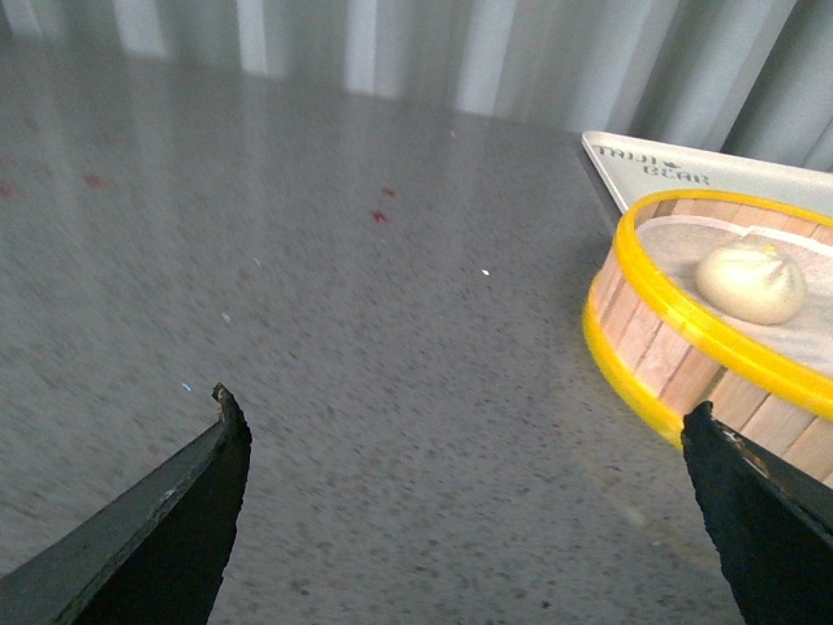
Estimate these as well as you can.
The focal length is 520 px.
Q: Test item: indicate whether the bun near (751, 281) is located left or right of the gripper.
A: right
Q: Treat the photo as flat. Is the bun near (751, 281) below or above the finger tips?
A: above
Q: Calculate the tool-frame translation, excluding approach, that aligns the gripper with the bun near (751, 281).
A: 18.2 centimetres right, 5.8 centimetres down
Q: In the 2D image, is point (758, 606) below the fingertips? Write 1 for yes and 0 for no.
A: 1
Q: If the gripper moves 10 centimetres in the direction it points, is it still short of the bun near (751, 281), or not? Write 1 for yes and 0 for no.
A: 1
